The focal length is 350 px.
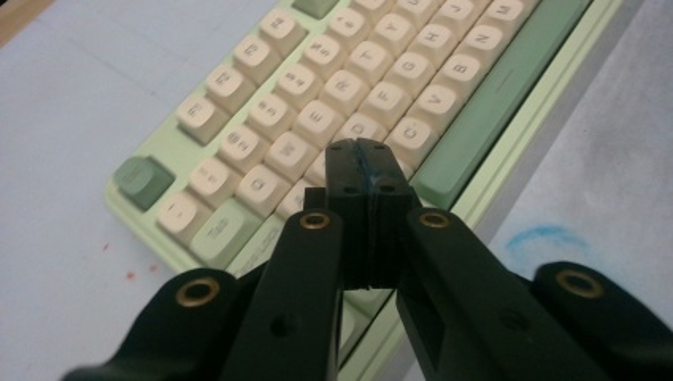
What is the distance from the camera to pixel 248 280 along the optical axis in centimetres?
7.2

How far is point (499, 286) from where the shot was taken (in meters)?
0.061

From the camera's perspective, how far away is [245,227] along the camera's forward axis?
149 mm

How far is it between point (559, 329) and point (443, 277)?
19 millimetres

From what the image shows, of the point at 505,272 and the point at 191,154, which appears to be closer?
the point at 505,272

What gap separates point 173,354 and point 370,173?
0.216ft

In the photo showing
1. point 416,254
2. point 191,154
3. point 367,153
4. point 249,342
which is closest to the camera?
point 249,342

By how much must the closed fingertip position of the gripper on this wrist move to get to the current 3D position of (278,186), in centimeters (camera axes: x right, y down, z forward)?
(-3.1, 0.3, 4.8)

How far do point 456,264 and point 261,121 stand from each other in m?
0.129

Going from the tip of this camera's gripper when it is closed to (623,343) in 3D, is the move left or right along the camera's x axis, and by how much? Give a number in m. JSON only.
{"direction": "right", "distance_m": 0.039}

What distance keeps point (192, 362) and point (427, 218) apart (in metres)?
0.057

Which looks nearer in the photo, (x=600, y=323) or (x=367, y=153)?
(x=600, y=323)

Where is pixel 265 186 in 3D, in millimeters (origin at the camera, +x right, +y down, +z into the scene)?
(-32, -2, 156)

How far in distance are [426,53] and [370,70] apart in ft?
0.100

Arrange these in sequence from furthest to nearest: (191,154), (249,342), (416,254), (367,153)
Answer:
(191,154), (367,153), (416,254), (249,342)

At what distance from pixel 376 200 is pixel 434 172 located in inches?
2.82

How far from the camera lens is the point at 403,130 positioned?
0.162 metres

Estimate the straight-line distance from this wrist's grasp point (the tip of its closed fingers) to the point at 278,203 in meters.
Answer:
0.060

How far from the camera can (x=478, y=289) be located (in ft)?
0.197

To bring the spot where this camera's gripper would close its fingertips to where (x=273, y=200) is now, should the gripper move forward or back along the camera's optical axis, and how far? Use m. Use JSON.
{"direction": "forward", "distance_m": 0.047}

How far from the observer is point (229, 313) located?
0.192 feet

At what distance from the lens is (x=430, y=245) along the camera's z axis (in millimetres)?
73

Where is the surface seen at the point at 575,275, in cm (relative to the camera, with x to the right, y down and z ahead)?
(4.6, 1.6, 6.6)

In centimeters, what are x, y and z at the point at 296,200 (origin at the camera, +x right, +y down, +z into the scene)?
(-1.8, 0.5, 15.3)

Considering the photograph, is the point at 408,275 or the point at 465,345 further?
the point at 408,275

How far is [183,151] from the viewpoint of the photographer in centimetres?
17.2

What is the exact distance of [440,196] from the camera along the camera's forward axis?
14.4 centimetres
